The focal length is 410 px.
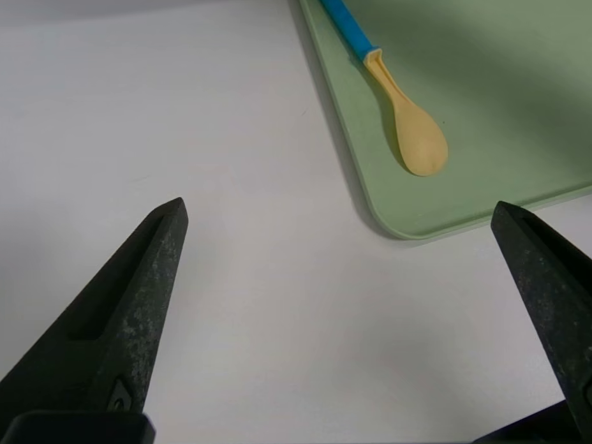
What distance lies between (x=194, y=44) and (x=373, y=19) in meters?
0.148

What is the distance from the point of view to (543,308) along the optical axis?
0.096 meters

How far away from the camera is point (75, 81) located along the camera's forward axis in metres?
0.293

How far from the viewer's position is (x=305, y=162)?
305 mm

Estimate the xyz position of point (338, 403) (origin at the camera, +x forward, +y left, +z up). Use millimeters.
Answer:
(268, -28, -119)

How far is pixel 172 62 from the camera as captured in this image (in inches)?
12.11

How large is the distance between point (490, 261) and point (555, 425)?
0.413ft

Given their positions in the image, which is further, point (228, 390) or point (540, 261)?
point (228, 390)

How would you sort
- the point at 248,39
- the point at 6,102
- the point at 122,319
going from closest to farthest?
the point at 122,319
the point at 6,102
the point at 248,39

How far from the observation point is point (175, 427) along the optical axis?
25.0 cm

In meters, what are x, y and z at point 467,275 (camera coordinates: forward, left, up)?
(0.303, -0.129, -0.040)

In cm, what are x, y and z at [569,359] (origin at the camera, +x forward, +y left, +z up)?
(8.6, -6.0, -3.0)

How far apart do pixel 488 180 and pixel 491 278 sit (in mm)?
78

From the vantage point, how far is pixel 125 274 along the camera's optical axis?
9.2 centimetres

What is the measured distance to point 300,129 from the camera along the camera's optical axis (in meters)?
0.310

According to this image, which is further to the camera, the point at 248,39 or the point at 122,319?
the point at 248,39

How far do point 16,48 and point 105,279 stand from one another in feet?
0.946

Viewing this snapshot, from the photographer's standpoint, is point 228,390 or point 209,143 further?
point 209,143

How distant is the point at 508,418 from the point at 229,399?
0.641ft

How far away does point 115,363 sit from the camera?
0.075 m

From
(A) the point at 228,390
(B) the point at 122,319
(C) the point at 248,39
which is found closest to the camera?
(B) the point at 122,319

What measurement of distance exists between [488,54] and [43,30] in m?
0.352

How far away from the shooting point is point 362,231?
0.299 meters
